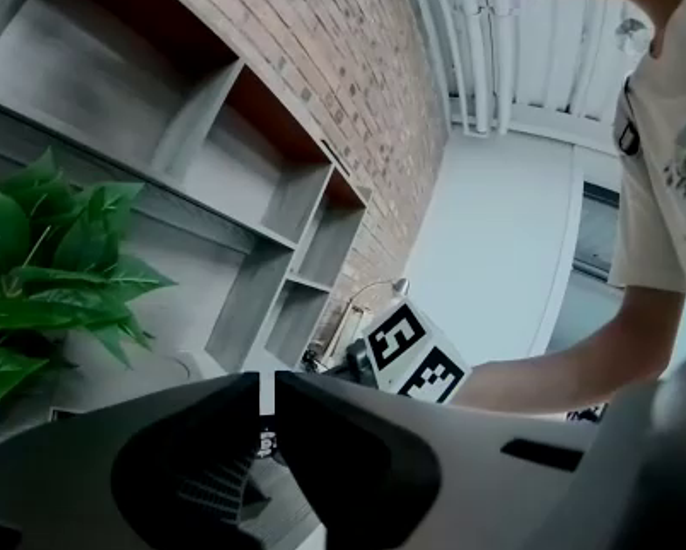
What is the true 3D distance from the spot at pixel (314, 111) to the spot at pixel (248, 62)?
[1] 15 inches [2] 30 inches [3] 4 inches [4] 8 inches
[1] 15 inches
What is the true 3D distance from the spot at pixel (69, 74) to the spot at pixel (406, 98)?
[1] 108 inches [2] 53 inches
[2] 53 inches
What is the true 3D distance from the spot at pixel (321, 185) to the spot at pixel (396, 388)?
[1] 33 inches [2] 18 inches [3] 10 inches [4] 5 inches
[2] 18 inches
